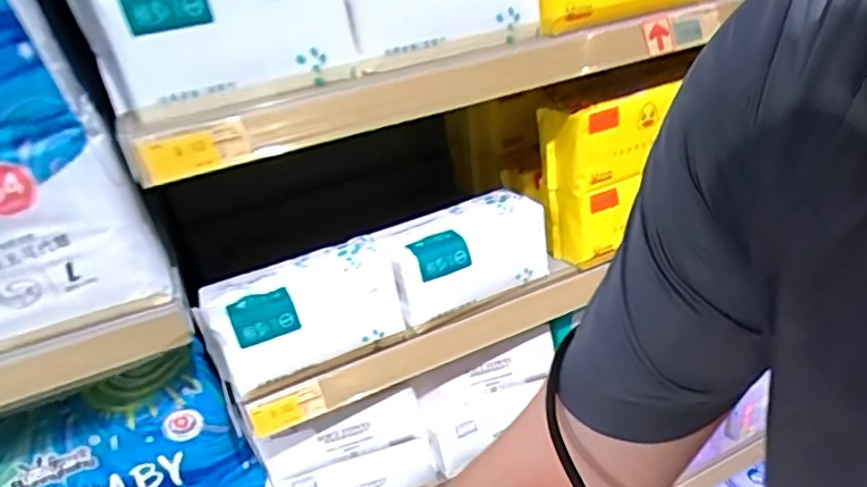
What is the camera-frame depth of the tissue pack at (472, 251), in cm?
80.7
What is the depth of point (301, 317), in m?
0.69
